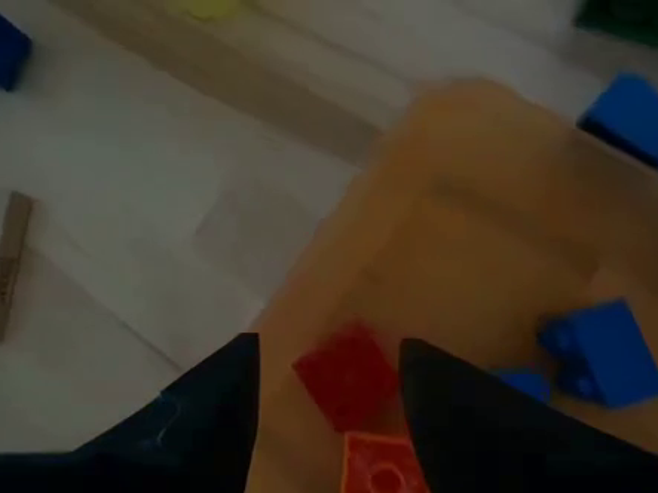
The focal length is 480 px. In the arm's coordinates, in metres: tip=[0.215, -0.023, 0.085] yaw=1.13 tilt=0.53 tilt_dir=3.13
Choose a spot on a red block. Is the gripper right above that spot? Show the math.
Red block: pixel (346, 370)
Spot straight below the gripper: (366, 340)
Gap right in the picture ~ -0.008 m
Gap up in the picture ~ -0.011 m
Picture right, in the arm's axes = (cos(yaw), sin(yaw)) = (cos(1.13), sin(1.13)) = (0.427, 0.904)
Picture up, in the arm's axes = (-sin(yaw), cos(yaw)) = (-0.904, 0.427)
Move = gap right * picture right + gap up * picture up = -0.008 * (0.427, 0.904) + (-0.011) * (-0.904, 0.427) = (0.007, -0.012) m
Goal = tip + move = (0.215, -0.023) + (0.007, -0.012) = (0.222, -0.035) m
Distance to move = sqrt(0.007**2 + (-0.012)**2) = 0.014 m
Lined up (within 0.02 m)? 0.014 < 0.02, so yes
